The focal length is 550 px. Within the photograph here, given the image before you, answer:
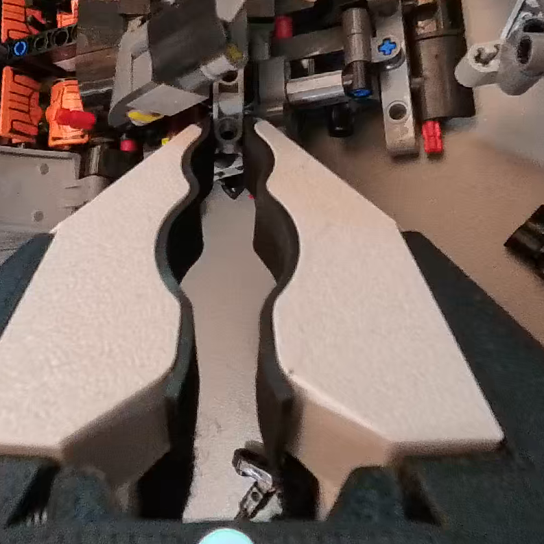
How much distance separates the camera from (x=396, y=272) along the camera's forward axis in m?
0.09

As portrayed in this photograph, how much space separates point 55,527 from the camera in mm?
55

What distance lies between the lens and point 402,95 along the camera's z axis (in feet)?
0.50

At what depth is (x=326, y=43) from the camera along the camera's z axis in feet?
0.50

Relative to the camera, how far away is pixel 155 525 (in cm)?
5.6

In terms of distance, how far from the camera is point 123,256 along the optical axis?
88 mm

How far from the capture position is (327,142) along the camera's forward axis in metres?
0.17

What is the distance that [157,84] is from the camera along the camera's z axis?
0.392 ft

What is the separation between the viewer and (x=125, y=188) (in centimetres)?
10.3
